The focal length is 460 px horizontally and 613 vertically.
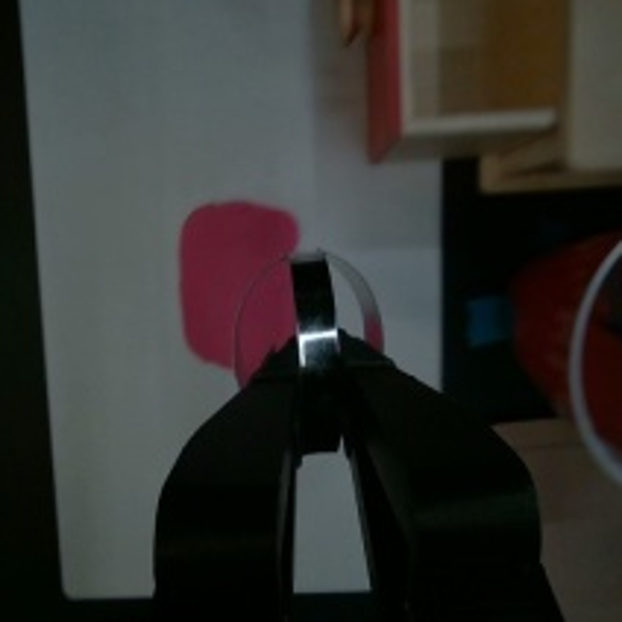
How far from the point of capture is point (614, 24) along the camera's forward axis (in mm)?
198

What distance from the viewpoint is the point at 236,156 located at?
296mm

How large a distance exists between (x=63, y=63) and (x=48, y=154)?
0.148 ft

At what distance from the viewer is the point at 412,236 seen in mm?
302

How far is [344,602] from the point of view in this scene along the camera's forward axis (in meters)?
0.320

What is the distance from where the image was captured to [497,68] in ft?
0.908

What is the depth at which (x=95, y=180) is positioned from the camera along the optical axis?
295 millimetres

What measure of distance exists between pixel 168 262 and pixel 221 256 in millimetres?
35

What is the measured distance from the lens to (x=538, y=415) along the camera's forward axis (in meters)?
0.313

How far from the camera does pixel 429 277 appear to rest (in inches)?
11.98

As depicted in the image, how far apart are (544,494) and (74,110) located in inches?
14.47

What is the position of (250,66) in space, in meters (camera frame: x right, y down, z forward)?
(-0.039, -0.118, 0.292)

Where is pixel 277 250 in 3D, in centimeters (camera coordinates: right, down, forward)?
(-2.2, -3.0, 30.0)

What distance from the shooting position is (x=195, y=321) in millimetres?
303

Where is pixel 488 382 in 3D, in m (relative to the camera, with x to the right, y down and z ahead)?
(0.118, 0.036, 0.311)

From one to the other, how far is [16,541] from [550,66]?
0.393 m

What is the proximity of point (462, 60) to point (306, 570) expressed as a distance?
273 mm

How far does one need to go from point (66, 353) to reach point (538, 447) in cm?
32.2
